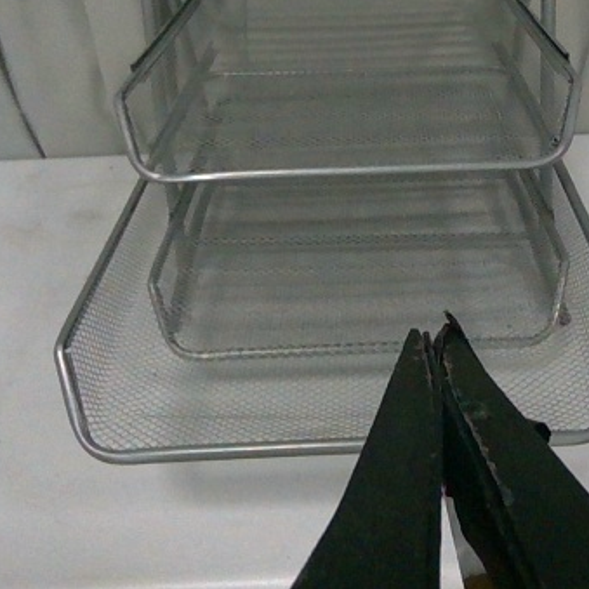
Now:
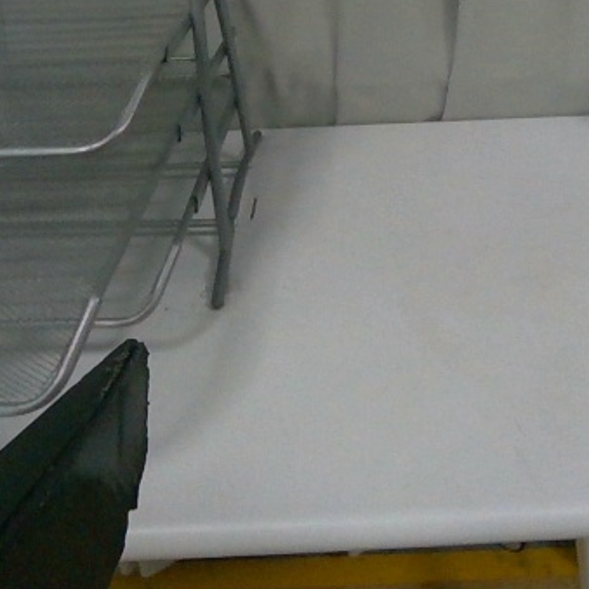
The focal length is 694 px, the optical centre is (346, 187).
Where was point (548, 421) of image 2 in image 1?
hidden
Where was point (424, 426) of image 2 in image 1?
hidden
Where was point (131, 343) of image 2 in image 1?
on the gripper
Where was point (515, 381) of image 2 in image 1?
hidden
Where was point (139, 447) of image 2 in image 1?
on the gripper
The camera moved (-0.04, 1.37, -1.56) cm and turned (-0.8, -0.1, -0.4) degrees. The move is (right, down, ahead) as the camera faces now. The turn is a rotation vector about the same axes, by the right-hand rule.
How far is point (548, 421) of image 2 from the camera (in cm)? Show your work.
Match in image 1: hidden, so can't triangulate
Estimated depth ≈ 41.2 cm
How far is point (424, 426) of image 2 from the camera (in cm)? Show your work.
Match in image 1: hidden, so can't triangulate
Estimated depth ≈ 41.2 cm
